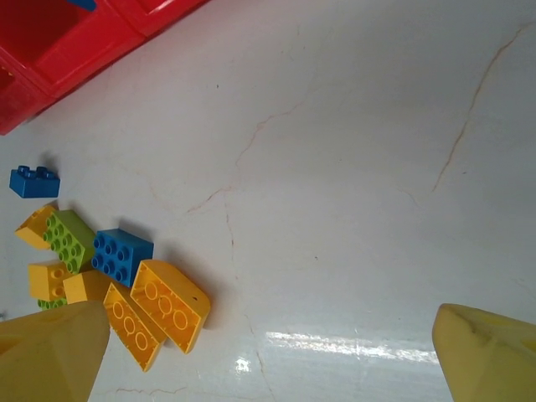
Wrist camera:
Is the blue brick @ (x=120, y=251) closer to the left or right edge of the photo? -> Left
Should a stitched panorama frame go on the left or right edge to reveal more space on the side of the gripper opposite the small blue lego @ (x=39, y=183)? -> Right
Seen from the camera, to align the gripper with the blue brick @ (x=120, y=251), should I move the gripper left or right? -> Left
